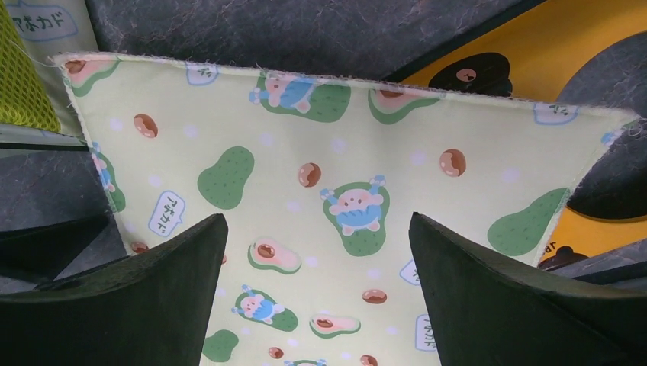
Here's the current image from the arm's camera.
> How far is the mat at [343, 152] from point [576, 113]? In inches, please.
The distance is about 5.3 inches.
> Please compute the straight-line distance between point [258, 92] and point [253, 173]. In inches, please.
I'd say 2.2 inches.
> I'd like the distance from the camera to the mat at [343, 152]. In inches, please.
That's 8.3 inches.
